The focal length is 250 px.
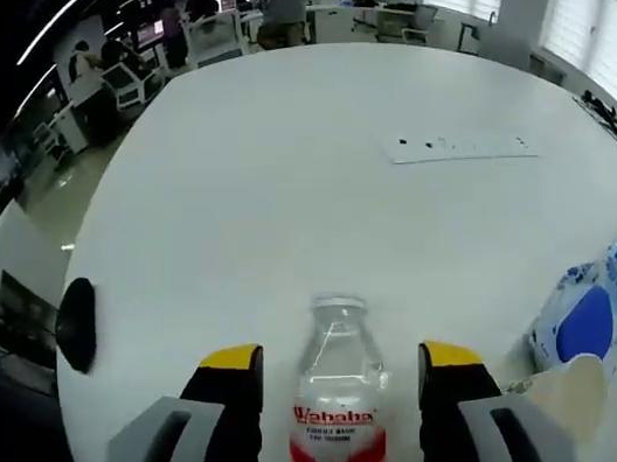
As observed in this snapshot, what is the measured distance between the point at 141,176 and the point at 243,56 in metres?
0.527

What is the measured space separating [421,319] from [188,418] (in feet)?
0.514

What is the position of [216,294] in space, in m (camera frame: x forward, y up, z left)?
(0.184, -0.050, 0.074)

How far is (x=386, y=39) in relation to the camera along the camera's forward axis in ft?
6.910

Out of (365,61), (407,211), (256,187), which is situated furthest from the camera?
(365,61)

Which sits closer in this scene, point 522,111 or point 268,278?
point 268,278

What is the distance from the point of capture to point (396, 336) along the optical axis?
5.95 inches

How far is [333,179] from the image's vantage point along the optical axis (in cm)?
24.1

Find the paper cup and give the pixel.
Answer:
(568,394)

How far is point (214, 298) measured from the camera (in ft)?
0.598

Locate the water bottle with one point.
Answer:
(339, 421)

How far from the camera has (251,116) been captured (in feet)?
1.102

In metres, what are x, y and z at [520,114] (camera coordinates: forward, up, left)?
(0.327, 0.251, -0.427)

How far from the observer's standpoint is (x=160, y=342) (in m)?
0.163

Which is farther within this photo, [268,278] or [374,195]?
[374,195]

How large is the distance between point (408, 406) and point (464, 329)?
7.0 centimetres

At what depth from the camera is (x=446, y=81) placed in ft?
1.306

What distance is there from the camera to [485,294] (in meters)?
0.156

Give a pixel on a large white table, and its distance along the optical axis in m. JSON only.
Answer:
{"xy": [309, 182], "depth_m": 0.241}

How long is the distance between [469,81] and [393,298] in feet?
1.852
